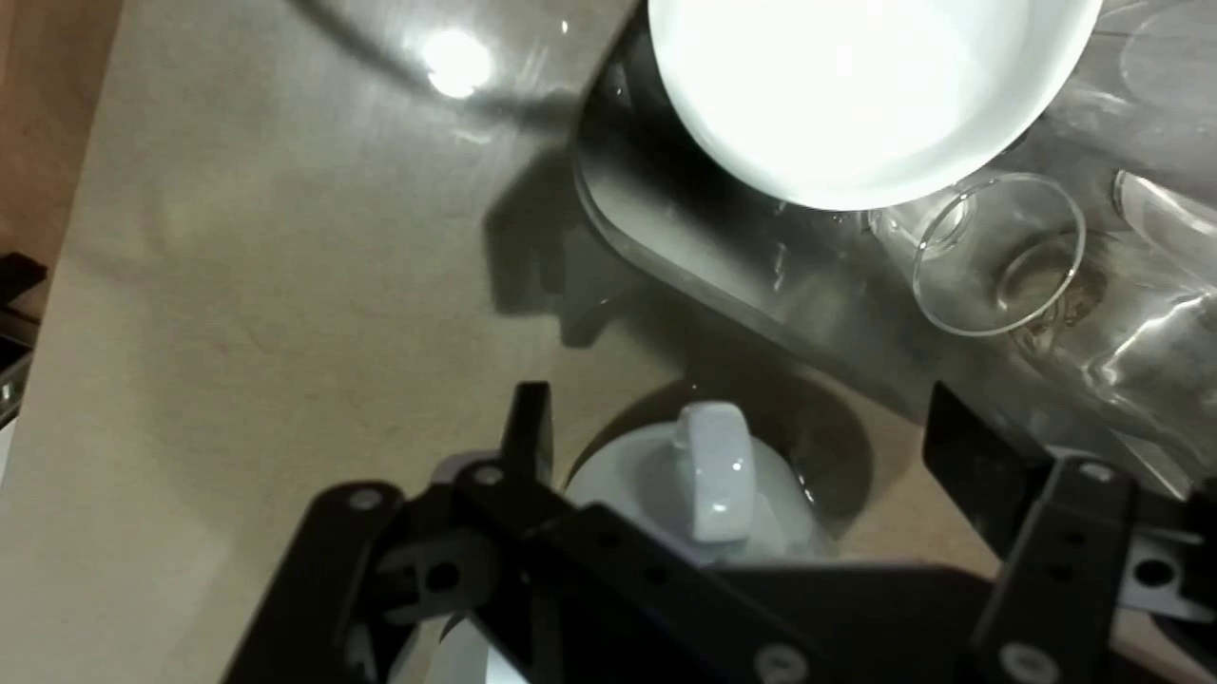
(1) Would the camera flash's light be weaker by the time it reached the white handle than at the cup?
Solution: No.
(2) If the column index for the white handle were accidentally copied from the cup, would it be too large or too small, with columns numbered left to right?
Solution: Too large.
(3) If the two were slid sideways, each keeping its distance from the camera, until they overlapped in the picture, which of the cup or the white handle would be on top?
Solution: The white handle.
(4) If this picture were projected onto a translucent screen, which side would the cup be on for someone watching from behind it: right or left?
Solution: Left.
